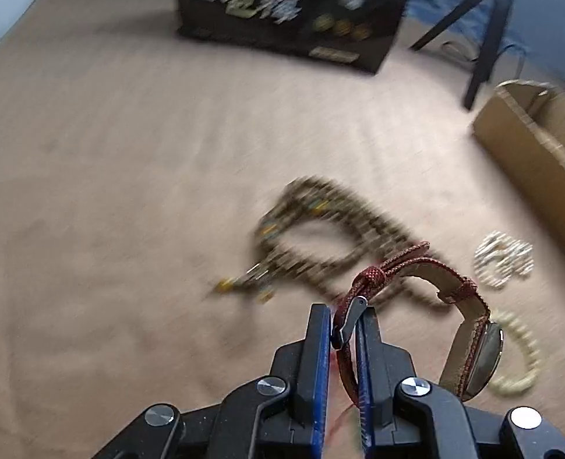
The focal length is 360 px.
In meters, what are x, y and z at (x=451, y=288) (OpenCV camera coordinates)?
(0.059, 0.021, 0.116)

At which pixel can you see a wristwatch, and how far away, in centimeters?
(479, 353), 10.1 centimeters

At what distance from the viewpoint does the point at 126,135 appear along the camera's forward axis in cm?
24.7

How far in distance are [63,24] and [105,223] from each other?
320 mm

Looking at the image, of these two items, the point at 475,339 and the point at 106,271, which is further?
the point at 106,271

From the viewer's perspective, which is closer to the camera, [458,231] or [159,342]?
[159,342]

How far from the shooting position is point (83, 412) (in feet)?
0.479

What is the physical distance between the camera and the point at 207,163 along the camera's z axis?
24.5 centimetres

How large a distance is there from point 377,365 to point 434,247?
176 mm

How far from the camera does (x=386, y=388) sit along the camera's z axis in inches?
2.91

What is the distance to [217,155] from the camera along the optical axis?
25.0cm

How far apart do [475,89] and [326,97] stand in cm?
19.7

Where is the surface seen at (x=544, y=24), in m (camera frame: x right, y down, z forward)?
(1.353, -1.128, 1.306)

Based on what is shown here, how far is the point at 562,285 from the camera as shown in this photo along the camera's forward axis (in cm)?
23.6

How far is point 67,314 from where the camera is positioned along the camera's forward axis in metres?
0.171

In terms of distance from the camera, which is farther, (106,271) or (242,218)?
(242,218)

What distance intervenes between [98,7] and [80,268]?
0.376m

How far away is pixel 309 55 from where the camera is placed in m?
0.344
